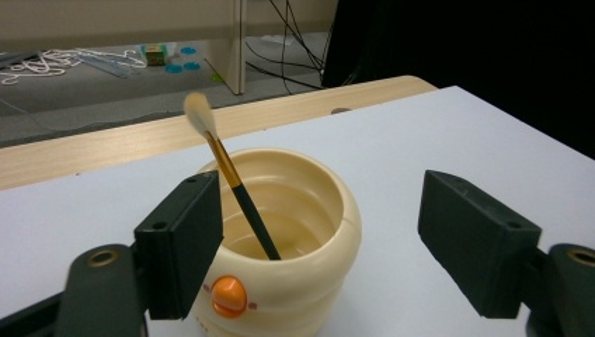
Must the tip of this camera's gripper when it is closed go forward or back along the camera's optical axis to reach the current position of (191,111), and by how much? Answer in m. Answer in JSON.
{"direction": "forward", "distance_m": 0.041}

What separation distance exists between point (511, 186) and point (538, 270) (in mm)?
357

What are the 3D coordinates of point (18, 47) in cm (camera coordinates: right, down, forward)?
(-100.9, -44.1, 110.2)

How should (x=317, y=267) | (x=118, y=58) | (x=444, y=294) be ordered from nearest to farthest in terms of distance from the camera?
(x=317, y=267) → (x=444, y=294) → (x=118, y=58)

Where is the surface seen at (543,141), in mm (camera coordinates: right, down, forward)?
(364, -39, 441)

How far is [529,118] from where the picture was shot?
34.65 inches

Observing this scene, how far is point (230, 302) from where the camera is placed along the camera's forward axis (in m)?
0.13

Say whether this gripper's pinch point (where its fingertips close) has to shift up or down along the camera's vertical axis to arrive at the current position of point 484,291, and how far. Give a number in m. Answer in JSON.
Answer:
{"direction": "down", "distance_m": 0.023}

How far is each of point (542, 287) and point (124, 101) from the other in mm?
1743

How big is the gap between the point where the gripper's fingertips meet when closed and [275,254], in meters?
0.09

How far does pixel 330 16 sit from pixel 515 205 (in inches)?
62.68

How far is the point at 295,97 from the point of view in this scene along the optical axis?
48.8 cm

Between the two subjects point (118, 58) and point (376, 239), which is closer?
point (376, 239)

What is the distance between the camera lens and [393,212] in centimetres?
30.3

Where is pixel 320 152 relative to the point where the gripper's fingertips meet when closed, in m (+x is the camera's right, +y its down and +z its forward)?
(0.019, -0.025, 0.247)

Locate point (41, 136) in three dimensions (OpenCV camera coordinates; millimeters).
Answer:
(-1048, -128, 1241)

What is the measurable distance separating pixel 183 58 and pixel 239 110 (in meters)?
1.75

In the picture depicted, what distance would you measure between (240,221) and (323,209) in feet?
0.18

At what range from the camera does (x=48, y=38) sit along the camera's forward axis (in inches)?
44.52

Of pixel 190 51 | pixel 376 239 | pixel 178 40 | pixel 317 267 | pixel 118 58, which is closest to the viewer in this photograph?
pixel 317 267

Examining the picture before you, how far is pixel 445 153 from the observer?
0.39 m

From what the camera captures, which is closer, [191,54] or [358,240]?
[358,240]

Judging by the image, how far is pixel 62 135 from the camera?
4.144 feet

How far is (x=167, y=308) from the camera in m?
0.07

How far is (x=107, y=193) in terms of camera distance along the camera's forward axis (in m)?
0.27

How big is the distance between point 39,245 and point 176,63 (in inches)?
73.84

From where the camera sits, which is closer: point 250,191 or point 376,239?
point 250,191
